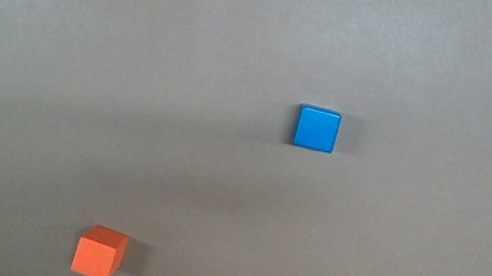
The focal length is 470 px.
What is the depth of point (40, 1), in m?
0.60
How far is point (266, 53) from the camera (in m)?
0.61
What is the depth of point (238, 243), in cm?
65.2
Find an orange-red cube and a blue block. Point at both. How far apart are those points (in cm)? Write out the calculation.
Orange-red cube: at (101, 249), depth ~ 60.6 cm
Blue block: at (318, 129), depth ~ 57.7 cm
Gap across the image ~ 32.1 cm
Depth gap = 60.6 - 57.7 = 2.9 cm
Distance = sqrt(gap across the image**2 + depth gap**2) = sqrt(32.1**2 + 2.9**2) = 32.2 cm
